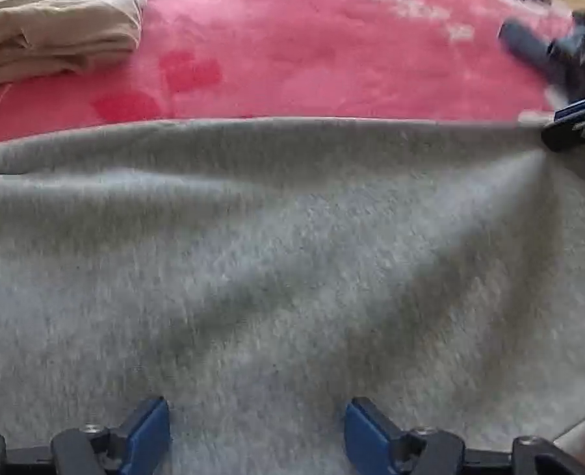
[request] How far away from the viewer does pixel x=314, y=48 sit?
[reply] approximately 39.3 centimeters
[request] I'd like the distance from the camera to the folded beige garment @ x=32, y=26.
[reply] approximately 30.9 centimeters
[request] What depth would a depth sensor at the camera report for the red bed blanket @ x=318, y=46?
[reply] approximately 39.8 centimeters
[request] Length of the straight line joining pixel x=145, y=87 and the folded beige garment @ x=32, y=26?
[reply] approximately 11.1 centimeters
[request] What's the range from the camera to pixel x=524, y=239?
[reply] approximately 20.8 centimeters
[request] How far off is pixel x=145, y=87 from whoever took this picture?
[reply] approximately 32.8 centimeters
